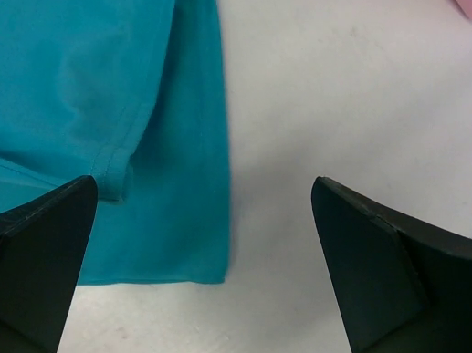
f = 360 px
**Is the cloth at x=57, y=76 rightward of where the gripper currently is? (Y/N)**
N

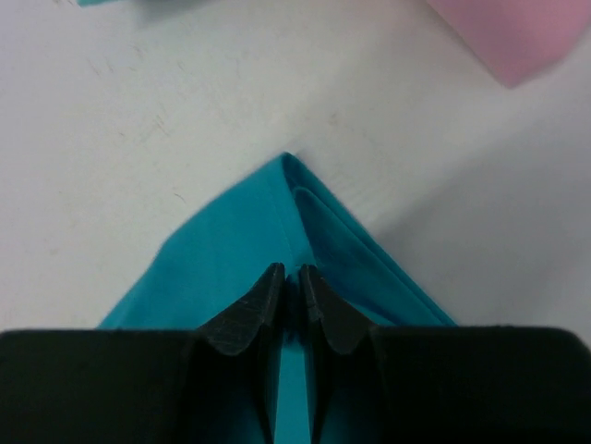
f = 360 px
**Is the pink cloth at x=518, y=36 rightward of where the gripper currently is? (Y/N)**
Y

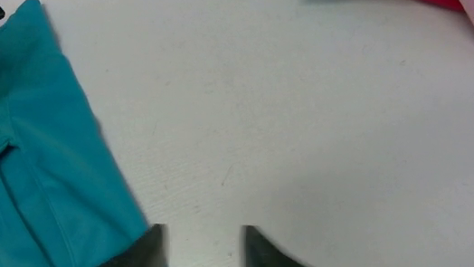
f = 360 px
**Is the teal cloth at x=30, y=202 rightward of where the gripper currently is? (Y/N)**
N

